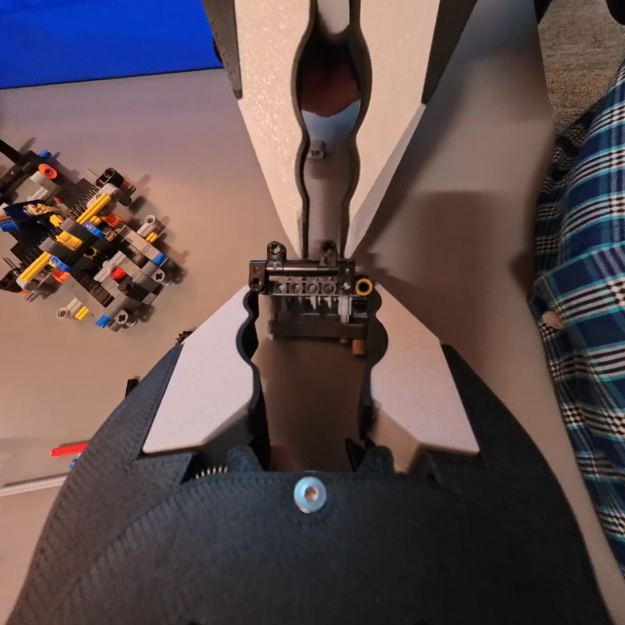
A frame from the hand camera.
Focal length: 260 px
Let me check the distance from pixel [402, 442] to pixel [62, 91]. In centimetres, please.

38.1 centimetres

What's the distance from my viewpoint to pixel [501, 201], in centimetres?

15.8 centimetres

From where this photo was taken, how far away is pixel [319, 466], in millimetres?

135 millimetres

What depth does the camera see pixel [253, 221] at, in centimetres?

17.7 centimetres

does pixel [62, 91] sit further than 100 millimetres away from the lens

Yes

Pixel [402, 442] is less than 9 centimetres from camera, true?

Yes

